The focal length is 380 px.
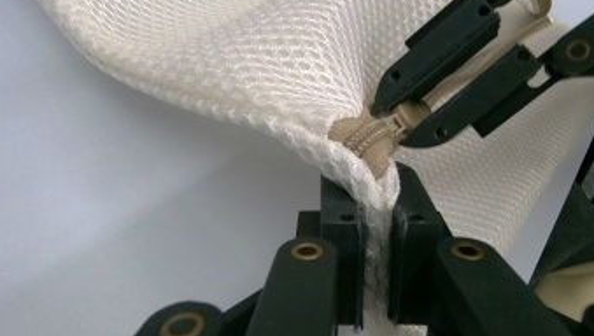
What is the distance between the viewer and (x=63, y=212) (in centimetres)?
11.5

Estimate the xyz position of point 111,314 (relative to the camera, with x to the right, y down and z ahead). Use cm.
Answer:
(-5.0, 4.0, 10.6)

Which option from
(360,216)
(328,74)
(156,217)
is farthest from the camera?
(156,217)

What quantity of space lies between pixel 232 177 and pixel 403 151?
0.214 ft

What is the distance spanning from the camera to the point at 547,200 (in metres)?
0.19

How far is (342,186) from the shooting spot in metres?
0.09

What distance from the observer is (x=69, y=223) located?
0.11 m

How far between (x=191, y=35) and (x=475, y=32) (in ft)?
0.32

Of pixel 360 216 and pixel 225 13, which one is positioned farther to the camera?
pixel 225 13

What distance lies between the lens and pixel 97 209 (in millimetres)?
118

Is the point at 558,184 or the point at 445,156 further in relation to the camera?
the point at 558,184

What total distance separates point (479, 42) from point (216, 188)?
0.09 metres

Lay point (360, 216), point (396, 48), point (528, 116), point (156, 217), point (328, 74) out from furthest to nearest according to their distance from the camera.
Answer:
point (528, 116) > point (396, 48) > point (156, 217) > point (328, 74) > point (360, 216)

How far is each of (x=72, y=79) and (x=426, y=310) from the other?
13.5 cm

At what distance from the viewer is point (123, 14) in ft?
0.42

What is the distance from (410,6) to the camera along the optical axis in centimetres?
15.0

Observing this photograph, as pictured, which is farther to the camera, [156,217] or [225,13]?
[225,13]

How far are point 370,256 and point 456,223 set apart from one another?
77 mm

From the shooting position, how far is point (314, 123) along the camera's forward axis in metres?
0.09

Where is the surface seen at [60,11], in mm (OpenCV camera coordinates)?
(-65, -44, 110)

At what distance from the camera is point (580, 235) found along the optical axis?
272 millimetres

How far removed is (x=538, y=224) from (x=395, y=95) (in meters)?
0.13

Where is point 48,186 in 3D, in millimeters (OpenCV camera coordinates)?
(-74, 6, 117)
